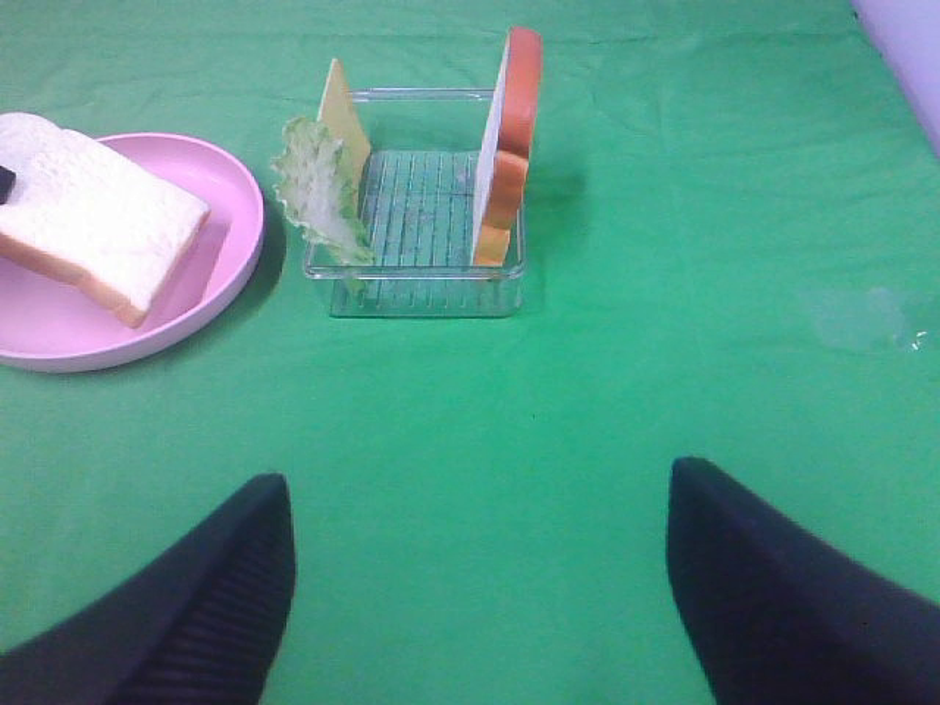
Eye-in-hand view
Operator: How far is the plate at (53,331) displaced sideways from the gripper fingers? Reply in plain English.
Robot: Taken left-right from the claw, the plate is located 24.5 cm to the left.
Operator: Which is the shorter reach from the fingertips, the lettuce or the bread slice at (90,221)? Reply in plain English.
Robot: Between the lettuce and the bread slice at (90,221), the closer to the fingers is the lettuce.
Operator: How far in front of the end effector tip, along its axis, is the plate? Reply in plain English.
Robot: Only counting the approach direction, the plate is forward of the fingertip plane by 32.2 cm.
